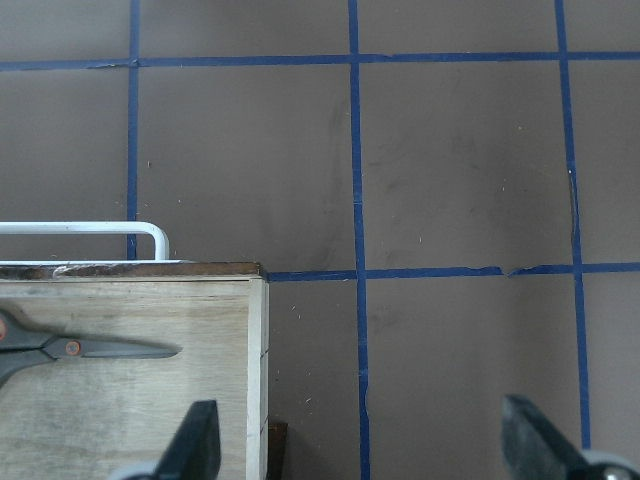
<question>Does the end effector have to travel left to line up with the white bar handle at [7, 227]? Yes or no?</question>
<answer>yes</answer>
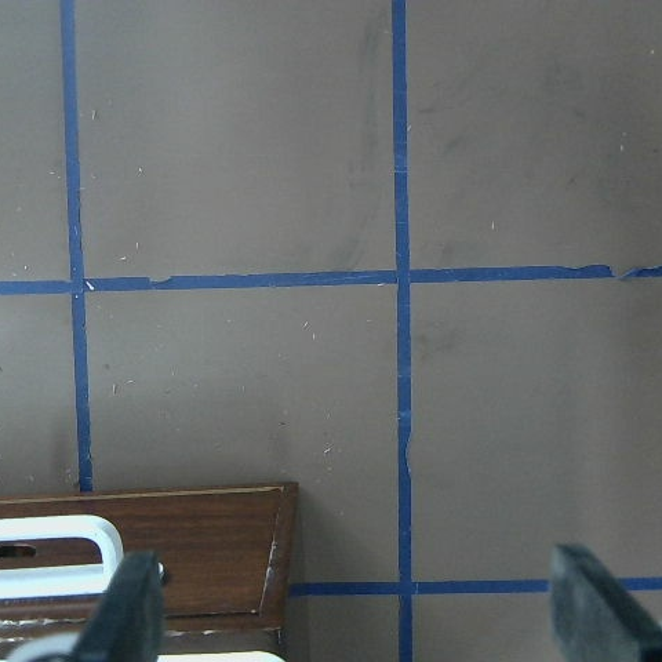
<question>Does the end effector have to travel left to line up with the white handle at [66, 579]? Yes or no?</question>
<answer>yes</answer>
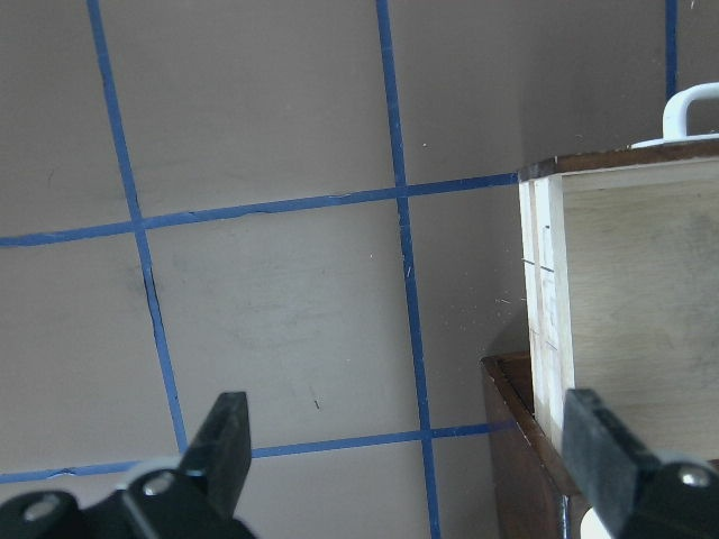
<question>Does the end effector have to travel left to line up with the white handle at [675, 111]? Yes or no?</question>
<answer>no</answer>
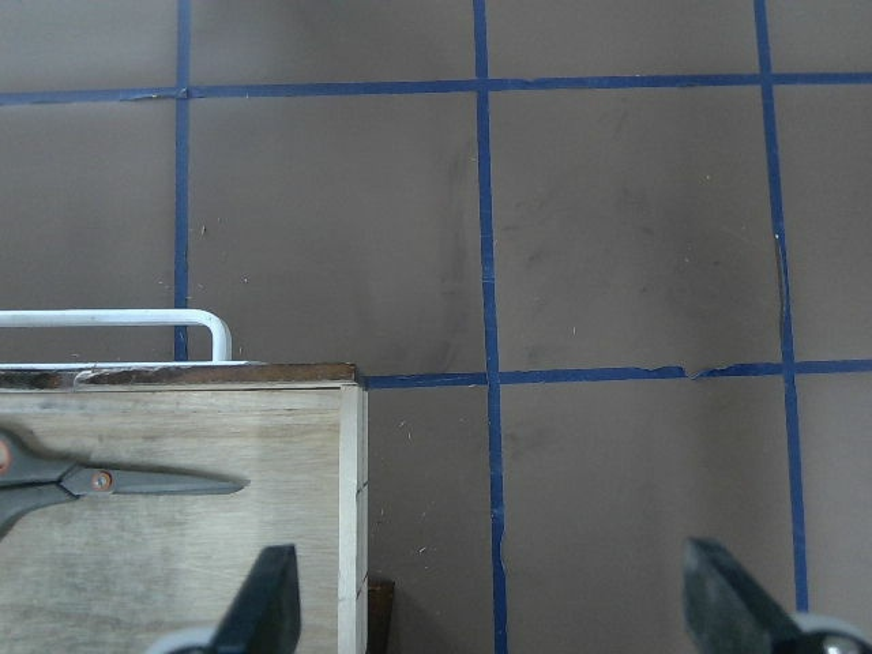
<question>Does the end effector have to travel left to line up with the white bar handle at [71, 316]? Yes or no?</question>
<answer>yes</answer>
